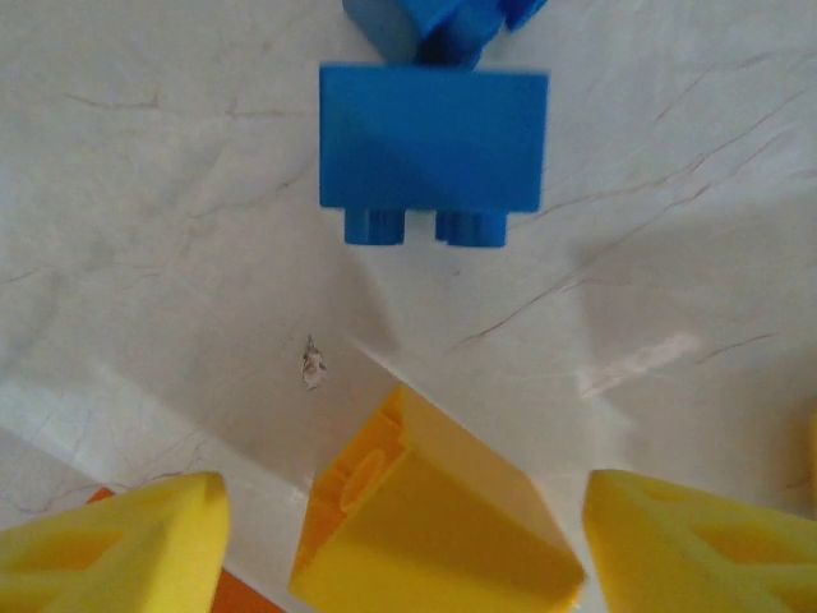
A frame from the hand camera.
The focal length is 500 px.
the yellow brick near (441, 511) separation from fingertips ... 1.6 cm
